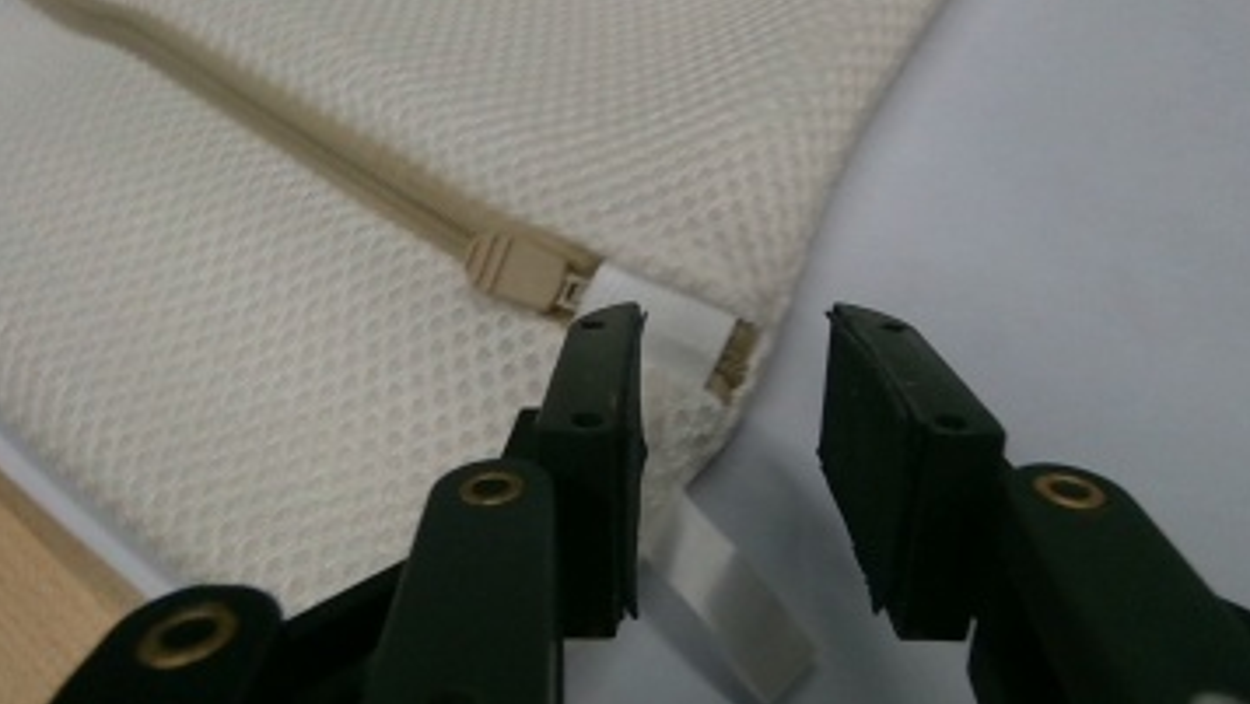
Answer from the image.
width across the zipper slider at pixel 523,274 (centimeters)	1.0
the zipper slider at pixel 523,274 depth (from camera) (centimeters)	12.1
